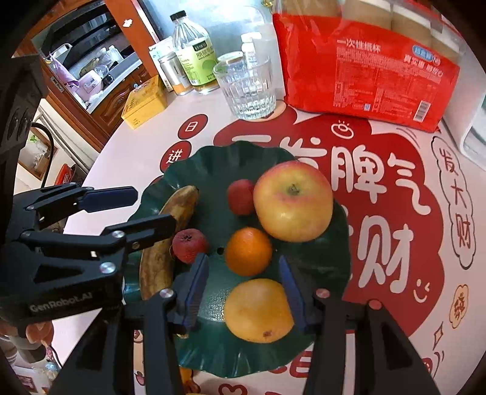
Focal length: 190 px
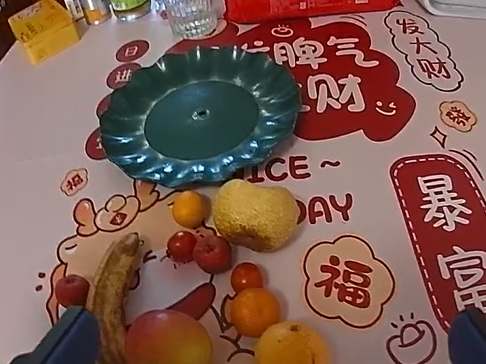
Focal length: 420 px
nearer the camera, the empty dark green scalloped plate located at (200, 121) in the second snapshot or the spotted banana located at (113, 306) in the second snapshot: the spotted banana
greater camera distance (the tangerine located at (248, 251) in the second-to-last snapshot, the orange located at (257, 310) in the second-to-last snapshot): the tangerine
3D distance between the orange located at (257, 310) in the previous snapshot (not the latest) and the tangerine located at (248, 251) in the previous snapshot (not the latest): 1.8 inches
